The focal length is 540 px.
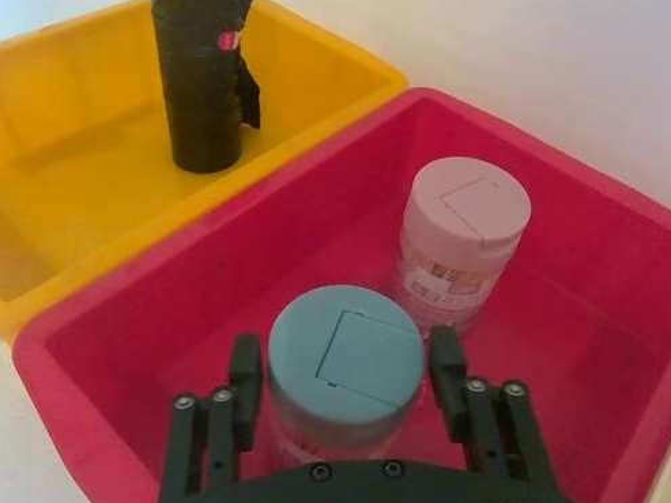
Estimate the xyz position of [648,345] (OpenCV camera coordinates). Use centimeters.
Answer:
(15.9, 4.8, 27.3)

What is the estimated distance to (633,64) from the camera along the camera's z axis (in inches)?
11.29

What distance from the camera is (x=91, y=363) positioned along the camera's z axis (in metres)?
0.201

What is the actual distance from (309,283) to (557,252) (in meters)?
0.132

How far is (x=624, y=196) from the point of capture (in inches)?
9.88

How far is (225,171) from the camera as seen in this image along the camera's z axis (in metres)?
0.331

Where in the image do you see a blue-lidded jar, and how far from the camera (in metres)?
(345, 348), 0.168 metres

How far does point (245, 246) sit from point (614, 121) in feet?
0.745

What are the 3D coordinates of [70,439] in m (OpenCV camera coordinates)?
(-0.078, 0.055, 0.156)

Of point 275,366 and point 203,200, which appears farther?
point 203,200

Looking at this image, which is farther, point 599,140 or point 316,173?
point 599,140

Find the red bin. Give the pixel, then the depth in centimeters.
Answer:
[94, 345], 19.6 centimeters

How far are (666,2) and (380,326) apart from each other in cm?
22.6

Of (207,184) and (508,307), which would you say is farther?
(207,184)

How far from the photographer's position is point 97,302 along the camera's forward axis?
186 millimetres

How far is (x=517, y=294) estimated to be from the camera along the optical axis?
0.957 ft

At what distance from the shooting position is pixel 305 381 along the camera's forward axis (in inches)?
6.29

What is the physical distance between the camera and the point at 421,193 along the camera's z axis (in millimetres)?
219

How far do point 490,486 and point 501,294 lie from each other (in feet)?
0.633
